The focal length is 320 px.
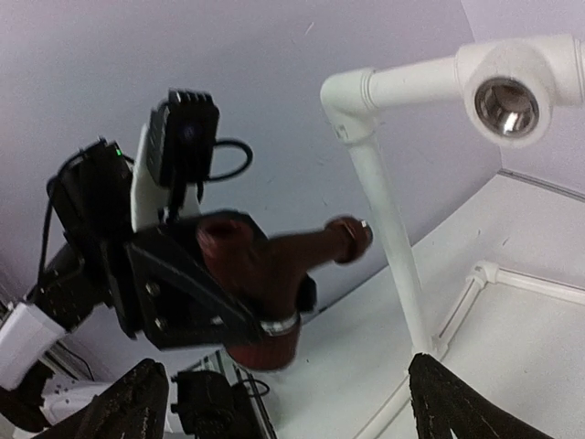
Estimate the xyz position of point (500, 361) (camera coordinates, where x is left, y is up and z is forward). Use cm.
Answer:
(-29.1, -19.2, 32.9)

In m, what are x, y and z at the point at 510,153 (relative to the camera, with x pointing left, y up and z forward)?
(-0.541, 0.161, 0.615)

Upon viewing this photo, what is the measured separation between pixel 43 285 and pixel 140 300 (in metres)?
0.162

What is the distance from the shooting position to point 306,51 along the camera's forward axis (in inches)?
17.20

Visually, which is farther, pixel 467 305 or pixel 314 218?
pixel 314 218

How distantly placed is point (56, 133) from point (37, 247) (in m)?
0.189

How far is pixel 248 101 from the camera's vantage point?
0.438m

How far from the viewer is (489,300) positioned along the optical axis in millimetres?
416

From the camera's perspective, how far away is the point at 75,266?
22.8cm

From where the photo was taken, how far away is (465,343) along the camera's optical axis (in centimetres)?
38.3

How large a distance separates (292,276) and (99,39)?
0.434 meters

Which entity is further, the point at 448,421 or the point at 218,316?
the point at 218,316

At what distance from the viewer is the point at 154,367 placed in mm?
85

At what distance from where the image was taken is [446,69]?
0.426ft

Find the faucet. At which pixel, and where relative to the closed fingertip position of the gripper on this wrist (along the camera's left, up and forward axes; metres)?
[274, 261], offset (0.007, 0.034, 0.036)

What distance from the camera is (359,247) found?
0.168 meters

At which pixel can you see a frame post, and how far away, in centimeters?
(388, 229), 25.4 centimeters

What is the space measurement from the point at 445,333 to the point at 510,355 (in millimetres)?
105

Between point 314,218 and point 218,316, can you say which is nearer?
point 218,316
